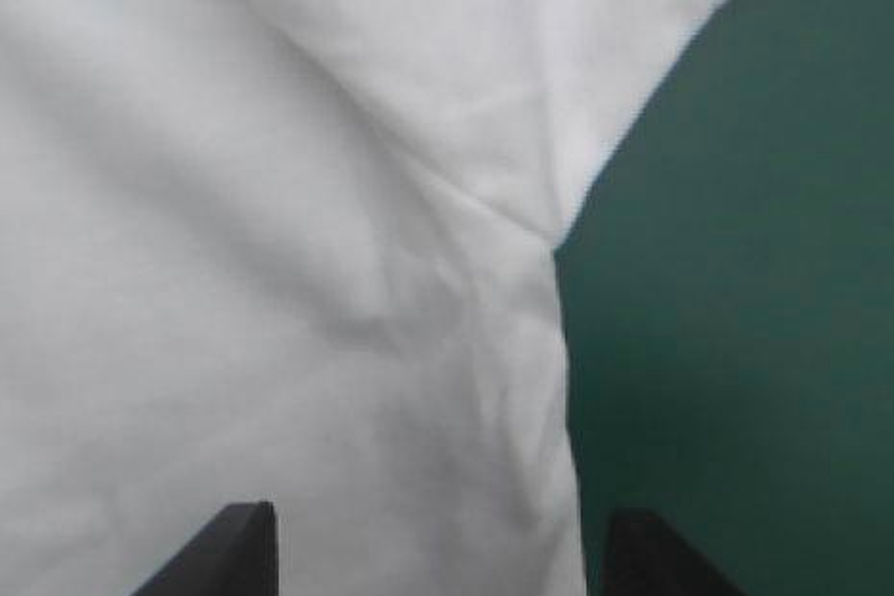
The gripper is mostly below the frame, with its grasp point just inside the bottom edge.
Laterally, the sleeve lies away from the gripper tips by 0.9 cm to the right.
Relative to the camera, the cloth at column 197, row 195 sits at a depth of 14.4 cm.
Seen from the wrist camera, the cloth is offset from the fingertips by 3.6 cm to the left.
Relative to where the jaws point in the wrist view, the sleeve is 6.3 cm up.
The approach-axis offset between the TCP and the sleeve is 4.4 cm.
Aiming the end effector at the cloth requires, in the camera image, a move up.
